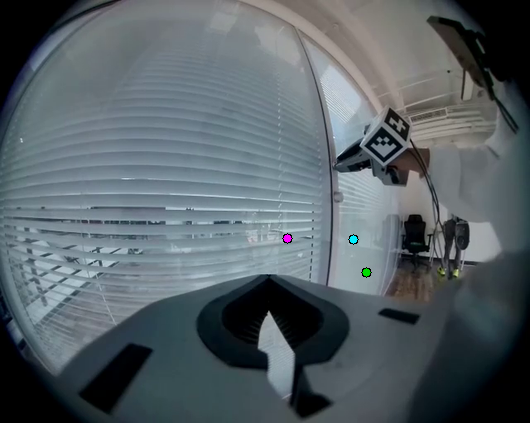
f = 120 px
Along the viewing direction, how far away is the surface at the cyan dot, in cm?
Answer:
approximately 44.2 cm
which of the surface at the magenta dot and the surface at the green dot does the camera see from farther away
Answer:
the surface at the green dot
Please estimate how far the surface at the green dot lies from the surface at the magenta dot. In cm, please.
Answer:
approximately 66.6 cm
